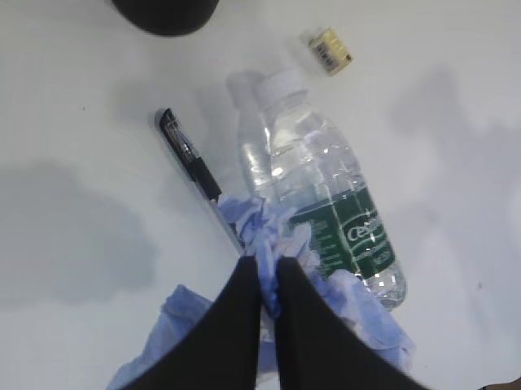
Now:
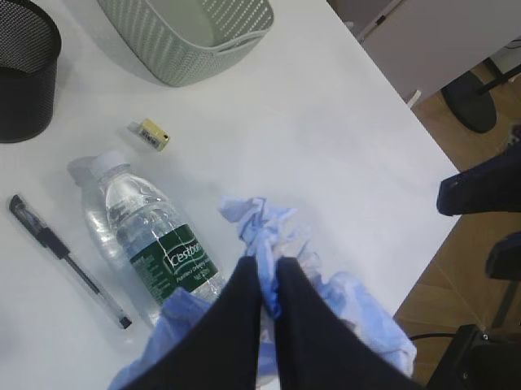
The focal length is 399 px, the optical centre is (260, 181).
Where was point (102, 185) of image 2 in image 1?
[266, 113]
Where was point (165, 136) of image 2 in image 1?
[348, 58]
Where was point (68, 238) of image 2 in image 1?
[219, 173]
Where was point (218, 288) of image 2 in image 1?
[397, 277]
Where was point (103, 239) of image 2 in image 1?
[257, 181]
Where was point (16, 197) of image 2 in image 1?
[169, 112]
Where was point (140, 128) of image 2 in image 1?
[317, 41]
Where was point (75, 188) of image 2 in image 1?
[231, 111]
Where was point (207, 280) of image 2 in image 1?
[387, 267]
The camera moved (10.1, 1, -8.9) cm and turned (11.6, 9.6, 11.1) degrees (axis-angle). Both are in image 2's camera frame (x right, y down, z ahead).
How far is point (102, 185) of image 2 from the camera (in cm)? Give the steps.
Same point in image 1: (266, 113)
Lens distortion: small
Without the rotation = (266, 113) rotated by (-11.6, -9.6, -11.1) degrees = (194, 200)
Parallax in x = 194 - 102 = 92 px
Pixels from centre = 194 - 260 = -66 px
Depth = (focal length * move right - pixels from centre * move ahead) / parallax = (399 * 10.1 - (-66) * (-8.9)) / 92 = (4029.9 - 587.4) / 92 = 3442.5 / 92 = 37.4 cm
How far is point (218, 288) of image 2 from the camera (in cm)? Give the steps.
Same point in image 1: (397, 277)
Lens distortion: small
Without the rotation = (397, 277) rotated by (-11.6, -9.6, -11.1) degrees = (356, 338)
Parallax in x = 356 - 218 = 138 px
Pixels from centre = 356 - 260 = 96 px
Depth = (focal length * move right - pixels from centre * move ahead) / parallax = (399 * 10.1 - 96 * (-8.9)) / 138 = (4029.9 - (-854.4)) / 138 = 4884.3 / 138 = 35.4 cm
